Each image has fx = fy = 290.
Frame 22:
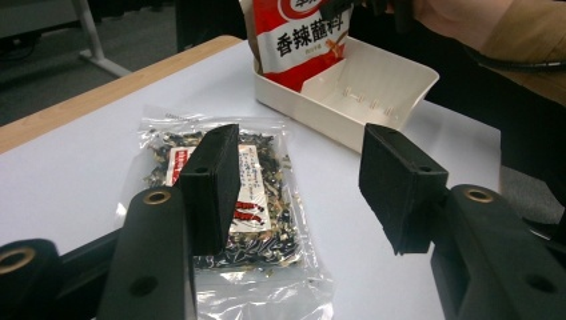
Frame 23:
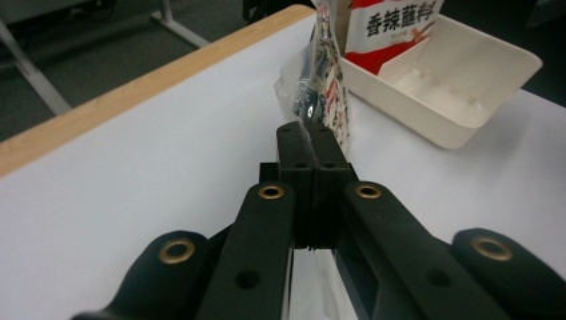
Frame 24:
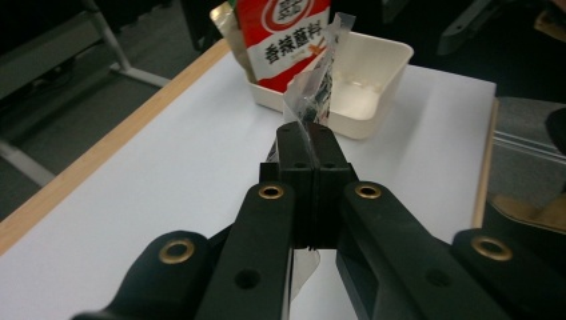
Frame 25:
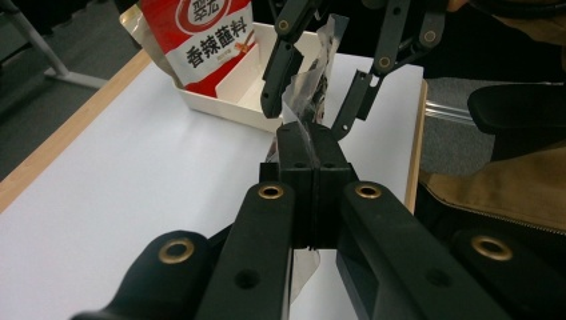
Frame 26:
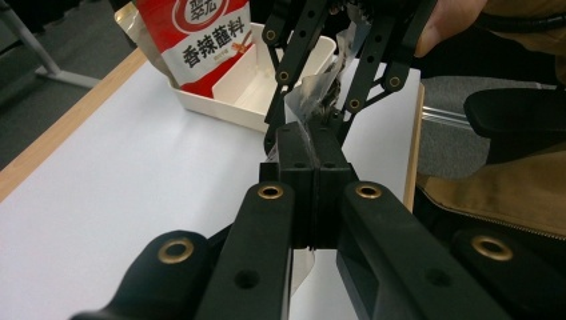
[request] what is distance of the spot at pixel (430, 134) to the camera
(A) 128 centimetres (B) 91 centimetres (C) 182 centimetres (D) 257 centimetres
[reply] (A) 128 centimetres
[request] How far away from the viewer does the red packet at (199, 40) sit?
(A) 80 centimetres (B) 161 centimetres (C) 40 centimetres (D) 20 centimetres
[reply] (C) 40 centimetres
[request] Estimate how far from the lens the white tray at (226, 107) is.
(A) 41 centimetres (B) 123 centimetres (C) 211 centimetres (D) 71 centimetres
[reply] (A) 41 centimetres
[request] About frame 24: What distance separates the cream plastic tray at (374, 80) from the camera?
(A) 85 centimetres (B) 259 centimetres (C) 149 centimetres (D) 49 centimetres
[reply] (D) 49 centimetres
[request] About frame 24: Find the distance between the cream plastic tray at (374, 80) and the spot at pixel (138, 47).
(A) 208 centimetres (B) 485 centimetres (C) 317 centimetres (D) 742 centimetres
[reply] (A) 208 centimetres
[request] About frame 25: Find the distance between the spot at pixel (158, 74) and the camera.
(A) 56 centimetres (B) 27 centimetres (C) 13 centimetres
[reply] (A) 56 centimetres
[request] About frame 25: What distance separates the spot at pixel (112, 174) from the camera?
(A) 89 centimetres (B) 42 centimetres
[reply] (B) 42 centimetres
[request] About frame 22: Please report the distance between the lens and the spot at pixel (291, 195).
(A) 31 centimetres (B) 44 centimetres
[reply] (A) 31 centimetres
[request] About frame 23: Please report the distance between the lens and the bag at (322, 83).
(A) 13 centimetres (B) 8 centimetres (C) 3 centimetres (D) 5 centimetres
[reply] (A) 13 centimetres
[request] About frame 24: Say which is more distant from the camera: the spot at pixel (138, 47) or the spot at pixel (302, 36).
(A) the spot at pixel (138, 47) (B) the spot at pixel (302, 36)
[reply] (A) the spot at pixel (138, 47)
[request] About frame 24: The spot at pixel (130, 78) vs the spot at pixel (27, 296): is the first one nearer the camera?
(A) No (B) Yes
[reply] (A) No
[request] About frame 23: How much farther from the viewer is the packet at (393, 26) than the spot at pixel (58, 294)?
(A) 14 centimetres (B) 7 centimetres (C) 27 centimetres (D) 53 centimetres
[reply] (A) 14 centimetres
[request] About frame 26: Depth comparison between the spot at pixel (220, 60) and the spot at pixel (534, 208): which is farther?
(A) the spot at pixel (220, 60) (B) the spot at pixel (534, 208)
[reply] (A) the spot at pixel (220, 60)
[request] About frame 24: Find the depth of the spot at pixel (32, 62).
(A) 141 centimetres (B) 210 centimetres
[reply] (A) 141 centimetres
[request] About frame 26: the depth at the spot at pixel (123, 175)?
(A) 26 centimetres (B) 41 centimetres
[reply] (B) 41 centimetres
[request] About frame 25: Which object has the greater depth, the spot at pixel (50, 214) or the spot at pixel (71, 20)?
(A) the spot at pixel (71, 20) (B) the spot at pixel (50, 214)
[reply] (A) the spot at pixel (71, 20)
